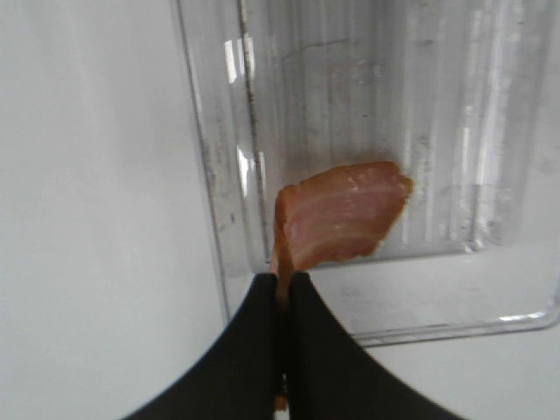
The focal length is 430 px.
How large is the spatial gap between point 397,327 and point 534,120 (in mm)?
122

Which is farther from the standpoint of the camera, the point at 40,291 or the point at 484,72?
the point at 40,291

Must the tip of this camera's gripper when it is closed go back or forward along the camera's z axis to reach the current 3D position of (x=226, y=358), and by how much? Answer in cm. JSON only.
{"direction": "back", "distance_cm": 4.4}

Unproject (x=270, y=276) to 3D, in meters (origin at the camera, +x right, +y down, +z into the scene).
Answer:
(-0.002, 0.023, 0.114)

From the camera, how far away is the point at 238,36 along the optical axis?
0.564ft

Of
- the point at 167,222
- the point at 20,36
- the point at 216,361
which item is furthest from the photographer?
the point at 167,222

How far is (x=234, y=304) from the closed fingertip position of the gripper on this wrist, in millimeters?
107

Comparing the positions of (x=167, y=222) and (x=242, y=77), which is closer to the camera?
(x=242, y=77)

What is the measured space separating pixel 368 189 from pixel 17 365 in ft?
0.676

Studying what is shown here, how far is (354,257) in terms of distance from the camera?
0.213 metres

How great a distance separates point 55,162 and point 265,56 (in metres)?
0.102

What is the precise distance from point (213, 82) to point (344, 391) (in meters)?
0.140

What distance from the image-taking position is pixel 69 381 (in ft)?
0.777

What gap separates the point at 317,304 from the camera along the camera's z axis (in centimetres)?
9.8

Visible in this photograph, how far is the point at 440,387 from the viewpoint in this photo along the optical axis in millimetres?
249

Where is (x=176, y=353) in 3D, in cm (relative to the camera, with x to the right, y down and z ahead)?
(-5.5, 8.7, 23.3)

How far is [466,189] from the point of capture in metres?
0.201

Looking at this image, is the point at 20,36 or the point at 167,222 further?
the point at 167,222

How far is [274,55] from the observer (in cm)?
17.6

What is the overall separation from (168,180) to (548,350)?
225 millimetres

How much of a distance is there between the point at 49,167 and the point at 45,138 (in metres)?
0.013

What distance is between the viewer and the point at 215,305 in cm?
22.2

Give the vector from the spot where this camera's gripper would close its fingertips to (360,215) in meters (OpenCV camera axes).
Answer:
(0.037, -0.020, 0.075)

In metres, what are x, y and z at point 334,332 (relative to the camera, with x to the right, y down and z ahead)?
(0.011, 0.028, 0.086)

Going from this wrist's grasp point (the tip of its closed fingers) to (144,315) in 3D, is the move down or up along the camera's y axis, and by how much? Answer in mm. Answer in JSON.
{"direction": "down", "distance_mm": 32}

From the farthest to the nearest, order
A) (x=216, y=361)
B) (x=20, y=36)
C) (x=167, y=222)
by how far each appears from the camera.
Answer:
(x=167, y=222) → (x=20, y=36) → (x=216, y=361)

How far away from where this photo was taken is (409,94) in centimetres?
18.3
